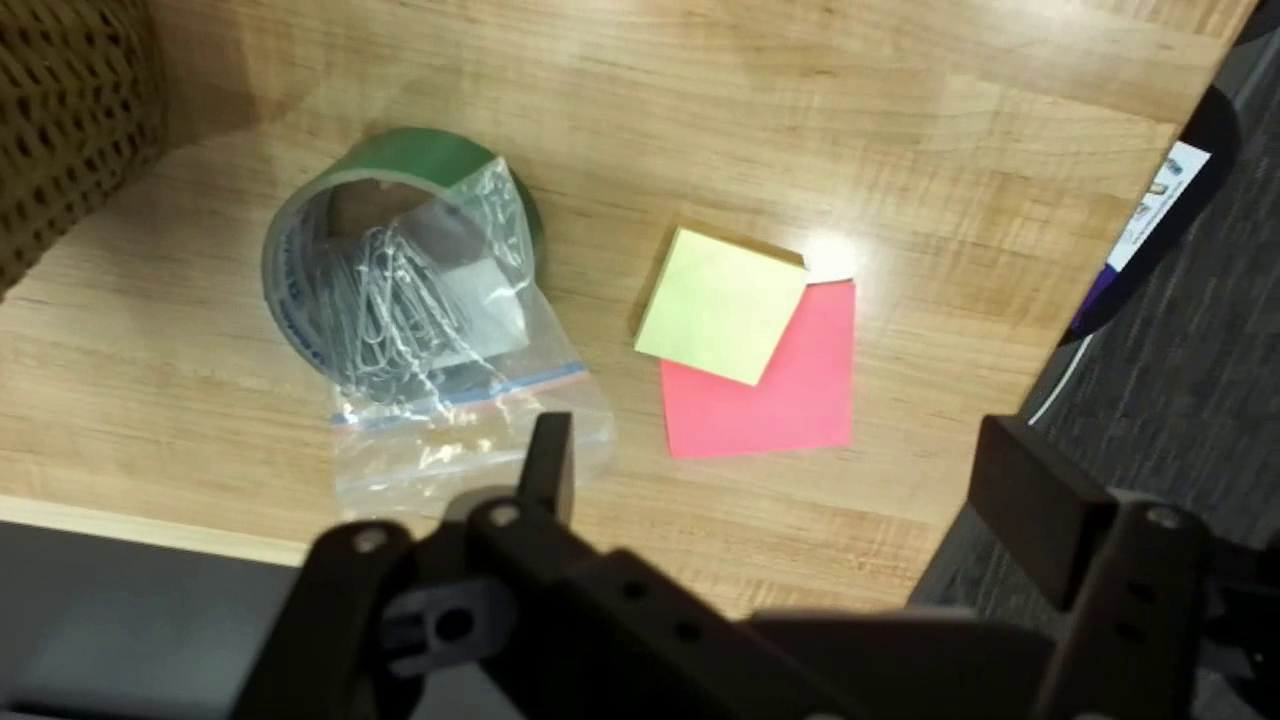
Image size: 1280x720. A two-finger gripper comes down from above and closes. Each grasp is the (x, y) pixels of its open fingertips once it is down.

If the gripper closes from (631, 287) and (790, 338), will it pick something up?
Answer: Yes

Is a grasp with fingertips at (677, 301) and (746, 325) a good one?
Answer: No

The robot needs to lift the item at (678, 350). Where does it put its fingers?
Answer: [[626, 270], [806, 330]]

